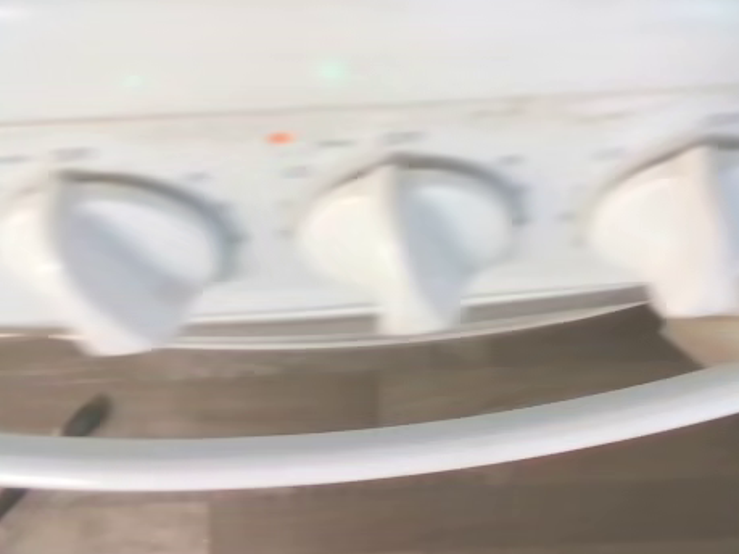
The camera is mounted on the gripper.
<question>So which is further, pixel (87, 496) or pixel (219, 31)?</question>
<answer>pixel (87, 496)</answer>
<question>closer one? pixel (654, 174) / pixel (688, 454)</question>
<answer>pixel (654, 174)</answer>
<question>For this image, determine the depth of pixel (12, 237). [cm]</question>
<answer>22.0 cm</answer>
